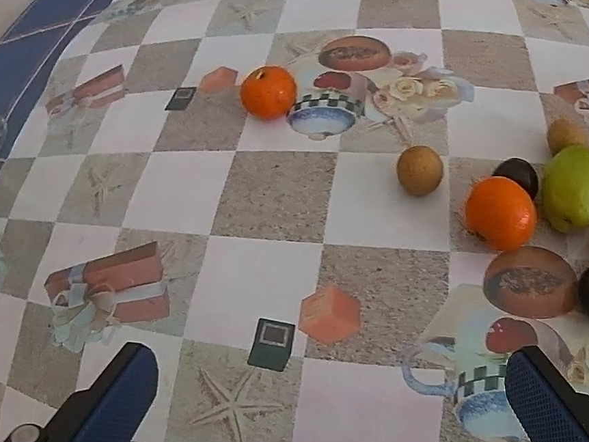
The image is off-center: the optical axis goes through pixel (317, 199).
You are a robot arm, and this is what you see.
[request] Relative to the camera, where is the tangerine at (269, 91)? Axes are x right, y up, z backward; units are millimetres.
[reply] (-36, 82, -251)
